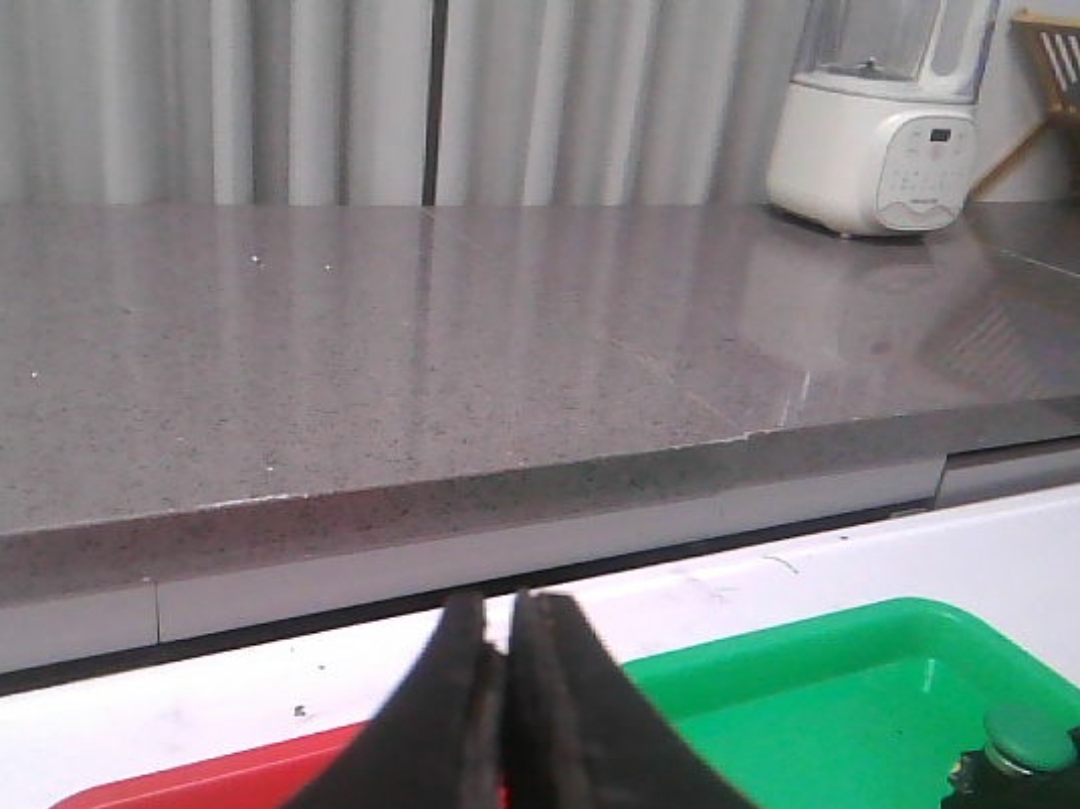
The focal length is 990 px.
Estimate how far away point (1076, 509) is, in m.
0.787
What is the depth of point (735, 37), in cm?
131.5
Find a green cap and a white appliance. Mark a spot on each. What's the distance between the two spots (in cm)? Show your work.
Green cap: pixel (1024, 735), depth ≈ 42.5 cm
White appliance: pixel (875, 142), depth ≈ 116.8 cm
Difference in the image plane ≈ 51.7 cm
Depth difference = 116.8 - 42.5 = 74.3 cm
Straight-line distance = √(difference in the image plane² + depth difference²) = √(51.7² + 74.3²) = 90.5 cm
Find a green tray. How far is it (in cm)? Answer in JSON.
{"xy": [840, 717], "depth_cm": 53.7}
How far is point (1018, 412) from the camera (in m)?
0.754
